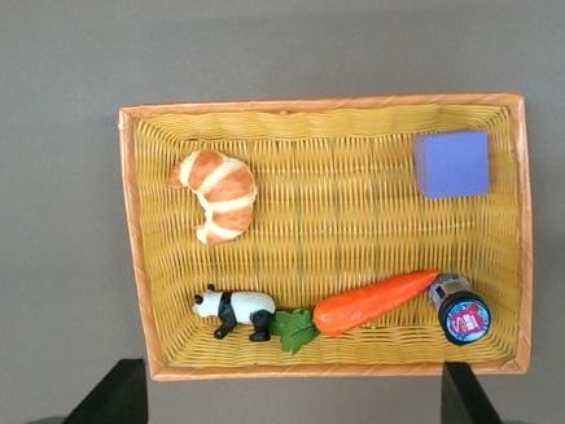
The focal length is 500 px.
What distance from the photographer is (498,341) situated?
1.696ft

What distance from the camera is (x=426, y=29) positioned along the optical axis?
1.703 feet

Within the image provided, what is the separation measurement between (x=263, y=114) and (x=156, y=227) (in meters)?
0.167

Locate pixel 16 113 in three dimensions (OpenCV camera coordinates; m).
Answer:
(-0.296, -0.110, 0.582)

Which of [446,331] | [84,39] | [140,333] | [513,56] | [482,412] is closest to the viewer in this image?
[482,412]

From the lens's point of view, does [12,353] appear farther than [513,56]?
Yes

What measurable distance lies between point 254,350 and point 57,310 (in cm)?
24.3

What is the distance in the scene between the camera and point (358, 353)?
53.8cm

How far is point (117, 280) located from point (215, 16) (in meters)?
0.318

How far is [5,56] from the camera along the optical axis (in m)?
0.573

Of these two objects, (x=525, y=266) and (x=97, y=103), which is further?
(x=97, y=103)

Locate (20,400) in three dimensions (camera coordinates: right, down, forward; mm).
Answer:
(-315, 226, 635)

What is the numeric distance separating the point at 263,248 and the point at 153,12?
0.282 metres

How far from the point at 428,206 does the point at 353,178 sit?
88mm

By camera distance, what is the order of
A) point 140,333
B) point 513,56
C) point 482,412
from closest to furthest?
1. point 482,412
2. point 513,56
3. point 140,333

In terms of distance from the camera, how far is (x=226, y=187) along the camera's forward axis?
0.513 metres

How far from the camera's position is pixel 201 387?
60.8 centimetres

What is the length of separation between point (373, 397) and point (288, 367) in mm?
131

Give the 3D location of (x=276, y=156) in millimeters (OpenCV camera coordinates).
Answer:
(-5, -61, 552)

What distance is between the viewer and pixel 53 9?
22.02 inches

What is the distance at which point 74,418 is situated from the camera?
0.122 meters

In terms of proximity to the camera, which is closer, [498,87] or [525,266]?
[525,266]

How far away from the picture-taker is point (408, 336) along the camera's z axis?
1.807ft
